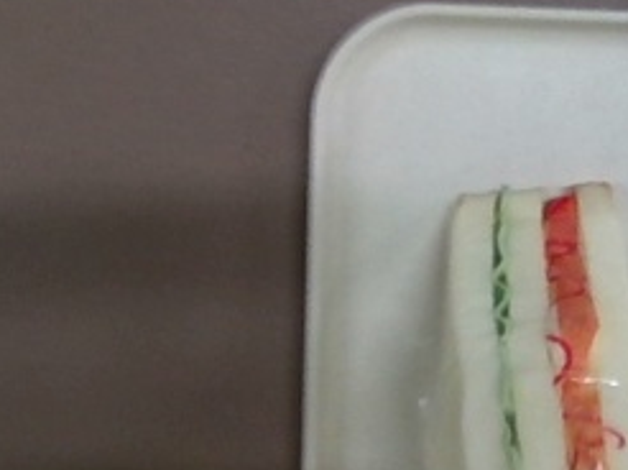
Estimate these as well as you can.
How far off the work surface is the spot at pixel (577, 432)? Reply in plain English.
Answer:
The spot at pixel (577, 432) is 2.6 inches above the work surface.
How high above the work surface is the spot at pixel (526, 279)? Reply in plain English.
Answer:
The spot at pixel (526, 279) is 1.4 inches above the work surface.
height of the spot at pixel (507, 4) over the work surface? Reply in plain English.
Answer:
Relative to the work surface, the height of the spot at pixel (507, 4) is 0.0 inches.
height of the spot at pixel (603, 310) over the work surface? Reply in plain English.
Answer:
Relative to the work surface, the height of the spot at pixel (603, 310) is 1.6 inches.
